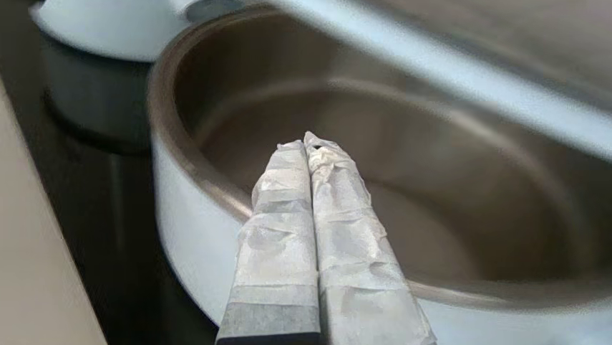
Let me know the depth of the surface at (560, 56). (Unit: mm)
396 mm
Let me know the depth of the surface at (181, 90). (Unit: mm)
299 mm
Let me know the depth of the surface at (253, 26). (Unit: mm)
370 mm
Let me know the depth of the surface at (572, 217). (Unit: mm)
324 mm
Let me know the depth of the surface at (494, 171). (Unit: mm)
388 mm
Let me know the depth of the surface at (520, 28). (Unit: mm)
435 mm
